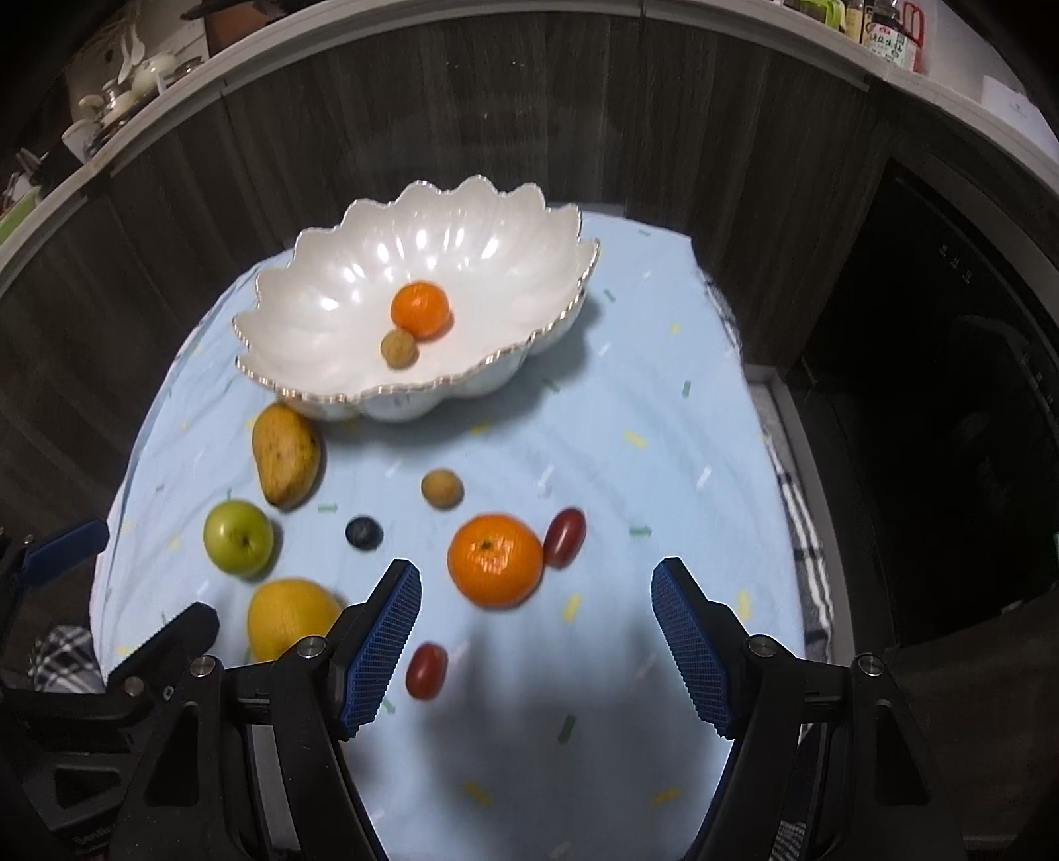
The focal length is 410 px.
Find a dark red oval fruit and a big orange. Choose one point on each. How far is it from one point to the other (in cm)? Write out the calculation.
Dark red oval fruit: at (565, 537), depth: about 20.4 cm
Big orange: at (495, 560), depth: about 18.0 cm
Difference across the image: about 3.4 cm
Depth difference = 20.4 - 18.0 = 2.4 cm
Distance = sqrt(difference across the image^2 + depth difference^2) = sqrt(3.4^2 + 2.4^2) = 4.2 cm
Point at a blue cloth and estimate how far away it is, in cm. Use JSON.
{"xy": [629, 463], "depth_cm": 23.7}
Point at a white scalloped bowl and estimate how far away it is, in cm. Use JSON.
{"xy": [318, 291], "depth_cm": 31.3}
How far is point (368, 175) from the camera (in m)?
0.456
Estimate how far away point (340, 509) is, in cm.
23.1
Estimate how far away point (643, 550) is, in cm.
20.9
